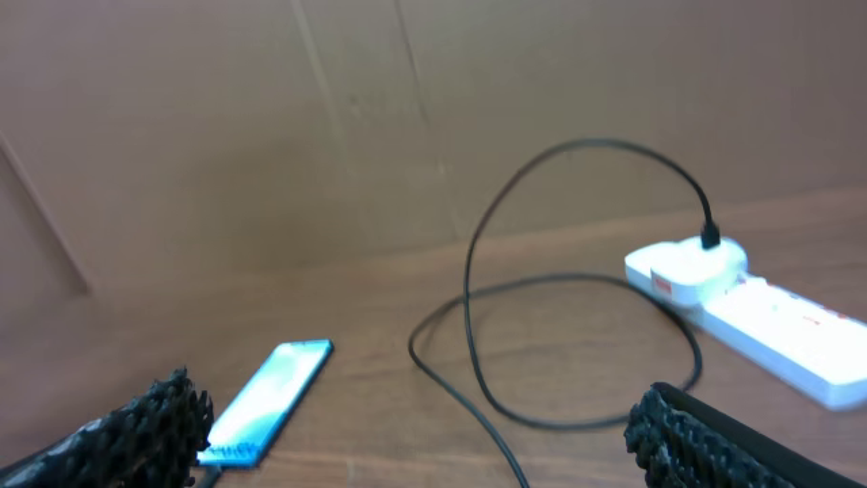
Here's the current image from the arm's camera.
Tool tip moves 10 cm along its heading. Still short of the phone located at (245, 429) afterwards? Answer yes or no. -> Yes.
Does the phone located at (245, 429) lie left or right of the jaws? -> left
